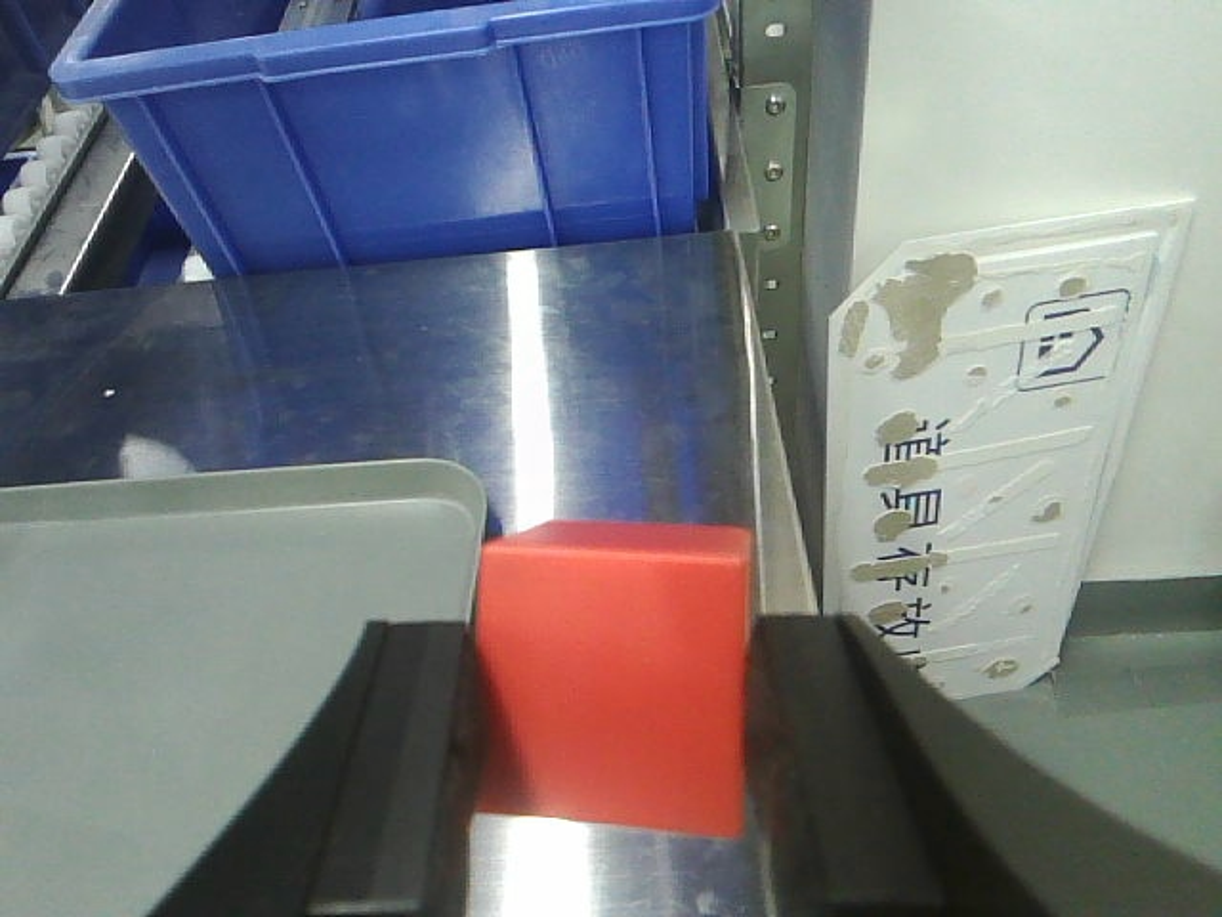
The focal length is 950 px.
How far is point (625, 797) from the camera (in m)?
0.109
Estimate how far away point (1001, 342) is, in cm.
89.0
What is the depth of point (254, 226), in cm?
60.7
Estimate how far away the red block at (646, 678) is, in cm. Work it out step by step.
Actual span ≈ 3.0 cm
Endpoints: (485, 672), (743, 682)
Span in pixels = √((743 - 485)² + (682 - 672)²) = 258 px
Depth = focal length × actual span / span in pixels = 950 × 3.0 / 258 = 11.0 cm
